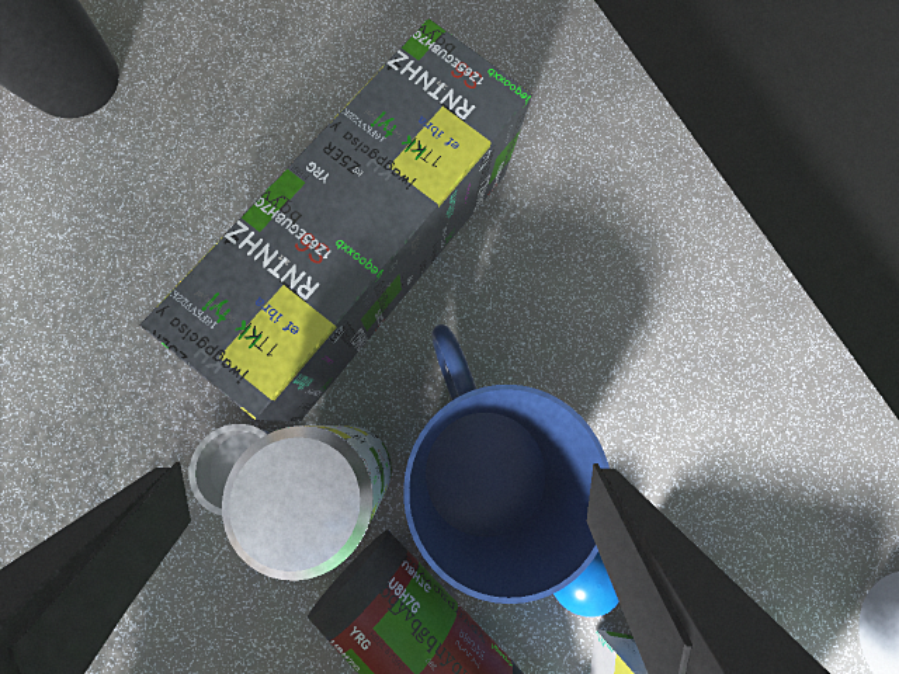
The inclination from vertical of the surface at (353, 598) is 88 degrees.
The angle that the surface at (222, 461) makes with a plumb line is 90 degrees.
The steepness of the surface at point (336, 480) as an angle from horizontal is 0 degrees.
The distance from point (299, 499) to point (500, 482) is 16 centimeters.
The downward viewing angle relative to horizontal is 79 degrees.
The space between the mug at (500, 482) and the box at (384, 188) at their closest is 3 centimeters.
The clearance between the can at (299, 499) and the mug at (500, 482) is 1 centimeter.
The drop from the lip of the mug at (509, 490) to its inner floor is 8 centimeters.
